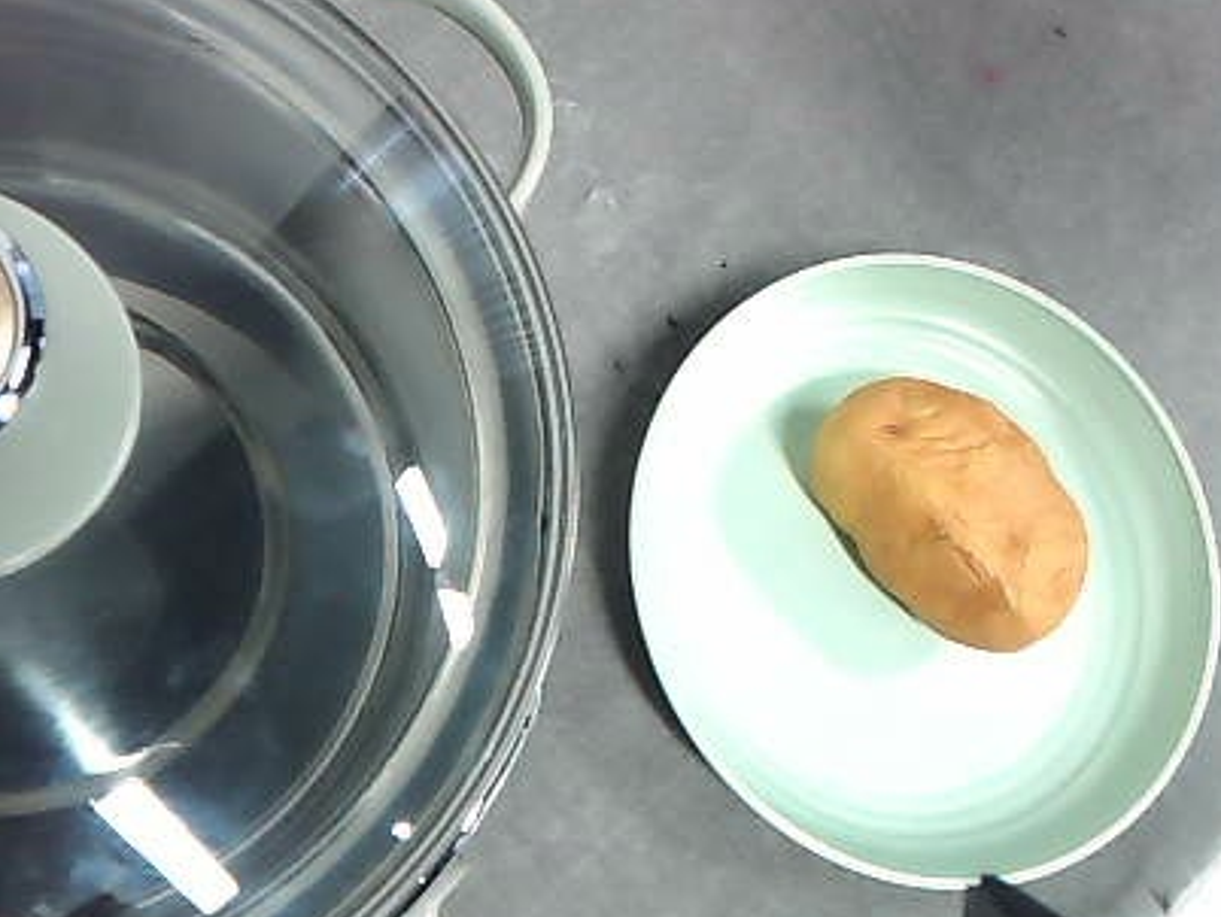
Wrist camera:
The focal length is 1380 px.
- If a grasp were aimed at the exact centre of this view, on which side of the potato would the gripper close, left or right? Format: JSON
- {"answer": "left"}
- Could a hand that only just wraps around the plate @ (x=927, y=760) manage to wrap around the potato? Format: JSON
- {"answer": "yes"}
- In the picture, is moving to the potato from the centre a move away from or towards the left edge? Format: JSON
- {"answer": "away from"}
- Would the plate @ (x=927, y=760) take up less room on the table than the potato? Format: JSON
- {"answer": "no"}
